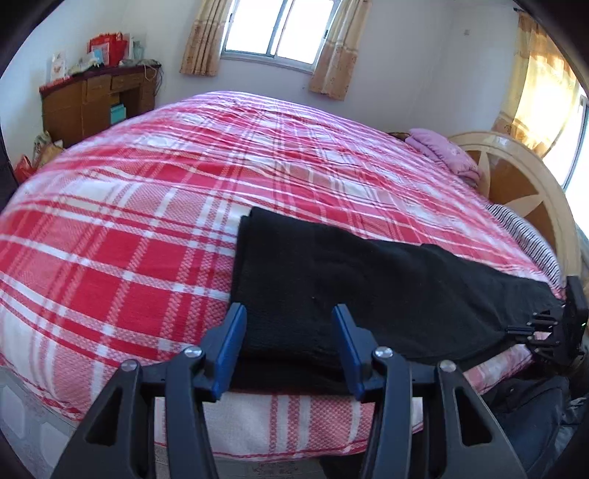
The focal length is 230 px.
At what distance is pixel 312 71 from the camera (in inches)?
66.81

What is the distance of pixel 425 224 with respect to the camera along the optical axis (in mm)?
355

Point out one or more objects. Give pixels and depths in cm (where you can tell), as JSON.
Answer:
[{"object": "wooden headboard", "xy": [522, 184]}, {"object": "pink pillow", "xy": [445, 151], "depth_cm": 111.1}, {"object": "wooden desk", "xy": [95, 99]}]

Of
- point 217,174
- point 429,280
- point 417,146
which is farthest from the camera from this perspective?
point 417,146

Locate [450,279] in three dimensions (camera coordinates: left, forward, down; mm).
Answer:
(-200, 223, 35)

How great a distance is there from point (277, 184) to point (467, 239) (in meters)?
0.435

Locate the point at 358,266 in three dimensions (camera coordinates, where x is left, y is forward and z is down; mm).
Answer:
(-60, 184, 13)

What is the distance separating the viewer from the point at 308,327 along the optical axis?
0.133m

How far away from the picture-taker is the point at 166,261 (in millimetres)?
143

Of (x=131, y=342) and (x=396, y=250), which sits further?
(x=396, y=250)

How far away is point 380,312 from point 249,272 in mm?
107

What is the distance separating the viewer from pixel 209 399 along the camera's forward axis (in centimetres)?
6.2

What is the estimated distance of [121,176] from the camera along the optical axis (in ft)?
0.611

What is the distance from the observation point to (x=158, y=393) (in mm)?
61

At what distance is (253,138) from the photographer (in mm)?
418

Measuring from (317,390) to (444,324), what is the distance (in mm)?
151

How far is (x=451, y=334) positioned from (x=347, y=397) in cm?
13.5

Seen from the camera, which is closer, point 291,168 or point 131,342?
point 131,342
